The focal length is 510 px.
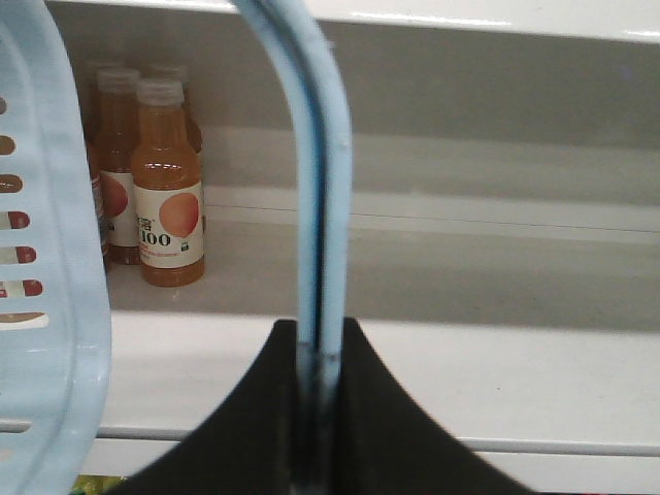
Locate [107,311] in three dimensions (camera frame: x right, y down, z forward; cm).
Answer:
(-8.9, 3.7, 21.7)

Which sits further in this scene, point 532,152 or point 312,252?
point 532,152

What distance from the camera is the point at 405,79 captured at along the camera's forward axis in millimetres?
580

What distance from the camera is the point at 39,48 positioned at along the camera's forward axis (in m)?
0.169

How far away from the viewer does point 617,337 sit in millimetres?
468

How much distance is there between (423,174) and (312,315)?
22.10 inches

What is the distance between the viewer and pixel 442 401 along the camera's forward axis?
1.257 ft

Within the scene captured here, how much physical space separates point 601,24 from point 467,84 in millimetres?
352

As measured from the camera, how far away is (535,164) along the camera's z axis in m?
0.629

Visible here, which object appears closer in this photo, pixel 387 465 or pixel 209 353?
pixel 387 465

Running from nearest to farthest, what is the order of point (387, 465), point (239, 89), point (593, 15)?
point (387, 465), point (593, 15), point (239, 89)

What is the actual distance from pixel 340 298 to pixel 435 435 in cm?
3.3

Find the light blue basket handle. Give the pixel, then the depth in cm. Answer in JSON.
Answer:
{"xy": [316, 165], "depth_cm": 9.2}

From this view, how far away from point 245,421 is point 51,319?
17.4 cm

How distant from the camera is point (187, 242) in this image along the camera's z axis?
0.487m

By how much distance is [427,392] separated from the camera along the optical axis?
0.390 metres

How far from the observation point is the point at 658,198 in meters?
0.649

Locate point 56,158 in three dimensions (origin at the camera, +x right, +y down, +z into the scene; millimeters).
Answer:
(-100, -25, 197)
